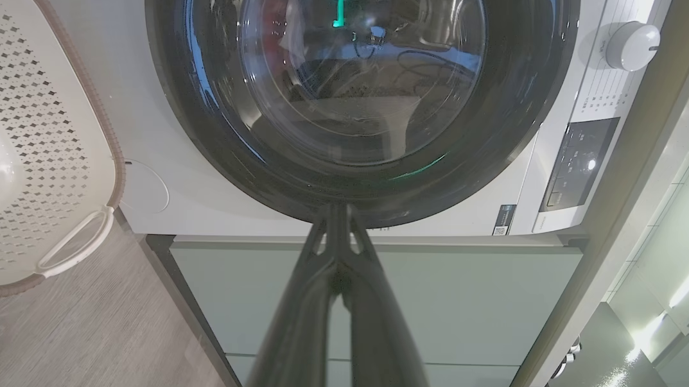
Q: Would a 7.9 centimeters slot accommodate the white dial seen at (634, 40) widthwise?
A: Yes
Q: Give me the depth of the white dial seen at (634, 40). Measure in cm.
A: 35.4 centimeters
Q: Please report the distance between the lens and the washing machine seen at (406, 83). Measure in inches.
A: 16.6 inches
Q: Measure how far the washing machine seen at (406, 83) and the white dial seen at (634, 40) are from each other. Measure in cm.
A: 26.8 centimeters
